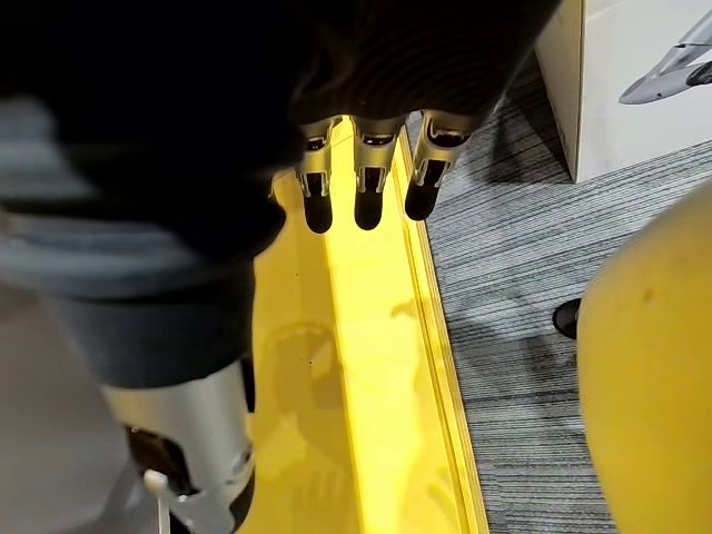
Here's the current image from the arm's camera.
(1) What's the front-to-back distance from the spot at (244, 299) to the spot at (540, 45), relative to the camera?
Solution: 0.406 m
(2) How far is it from the spot at (676, 71) over to the grey floor seen at (523, 334)?
Solution: 0.371 m
(3) Which of these is closer to the viewer: the spot at (633, 345) or the spot at (496, 289)?
Solution: the spot at (633, 345)
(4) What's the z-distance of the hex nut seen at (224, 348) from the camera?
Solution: no hex nut in view
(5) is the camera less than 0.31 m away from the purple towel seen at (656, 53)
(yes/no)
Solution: not in this picture
